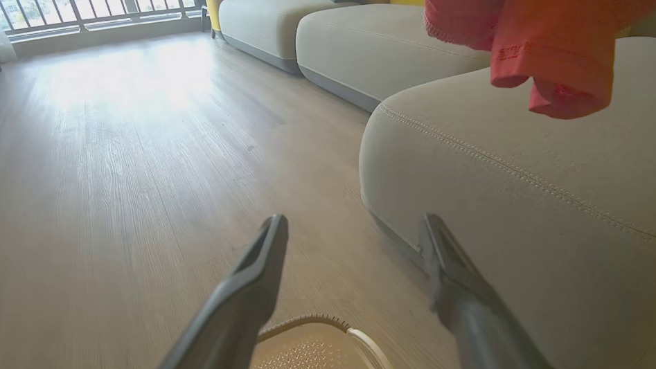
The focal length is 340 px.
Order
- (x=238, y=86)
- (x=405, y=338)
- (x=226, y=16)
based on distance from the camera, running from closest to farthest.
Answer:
(x=405, y=338)
(x=238, y=86)
(x=226, y=16)

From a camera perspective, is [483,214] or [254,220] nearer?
[483,214]

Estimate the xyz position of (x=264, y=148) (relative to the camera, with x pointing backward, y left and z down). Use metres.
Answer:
(-1.215, 0.221, -0.126)

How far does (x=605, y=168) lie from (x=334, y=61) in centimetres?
118.8

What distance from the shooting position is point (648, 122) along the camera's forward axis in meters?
0.420

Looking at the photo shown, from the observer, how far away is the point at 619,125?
1.376ft

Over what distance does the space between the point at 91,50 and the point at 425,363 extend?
3132 mm

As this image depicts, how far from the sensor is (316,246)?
0.807 metres

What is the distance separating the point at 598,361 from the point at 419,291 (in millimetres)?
340

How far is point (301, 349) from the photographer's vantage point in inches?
19.32

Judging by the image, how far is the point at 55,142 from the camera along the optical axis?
1.356 metres

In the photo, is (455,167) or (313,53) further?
(313,53)

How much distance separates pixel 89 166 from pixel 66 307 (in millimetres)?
616

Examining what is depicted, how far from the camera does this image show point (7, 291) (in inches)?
29.91

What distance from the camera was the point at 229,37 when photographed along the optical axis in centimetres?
234.1

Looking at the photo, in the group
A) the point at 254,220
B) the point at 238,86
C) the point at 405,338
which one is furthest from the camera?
the point at 238,86

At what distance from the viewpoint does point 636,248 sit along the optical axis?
31.1 centimetres

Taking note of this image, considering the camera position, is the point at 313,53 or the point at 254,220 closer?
the point at 254,220

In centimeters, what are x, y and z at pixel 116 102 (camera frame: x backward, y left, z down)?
(-166.1, 98.4, -38.2)

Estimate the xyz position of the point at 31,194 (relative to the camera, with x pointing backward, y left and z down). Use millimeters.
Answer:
(-1063, 882, 31)

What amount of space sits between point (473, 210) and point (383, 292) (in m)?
0.300

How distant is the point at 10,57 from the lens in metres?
2.496

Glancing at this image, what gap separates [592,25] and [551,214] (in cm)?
26.7
